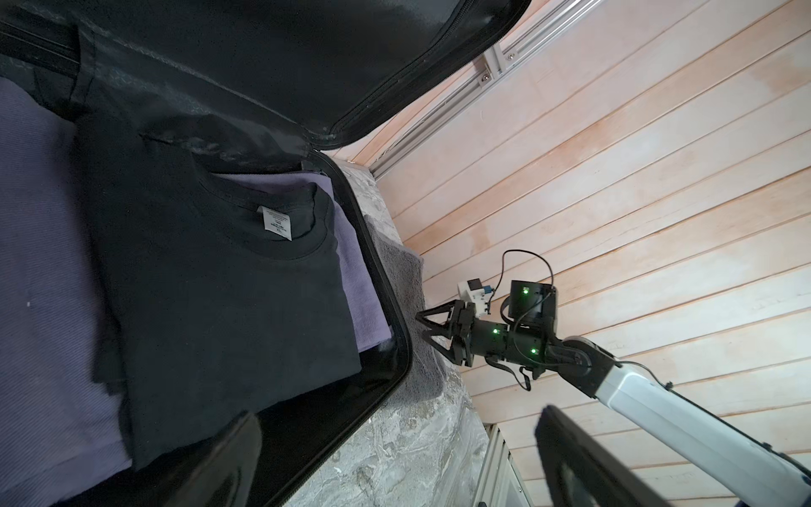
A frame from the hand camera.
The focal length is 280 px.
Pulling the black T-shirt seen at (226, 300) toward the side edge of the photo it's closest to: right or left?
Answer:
left
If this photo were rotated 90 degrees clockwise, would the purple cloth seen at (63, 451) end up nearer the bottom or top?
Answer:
top
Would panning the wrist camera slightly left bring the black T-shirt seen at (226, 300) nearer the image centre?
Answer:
yes
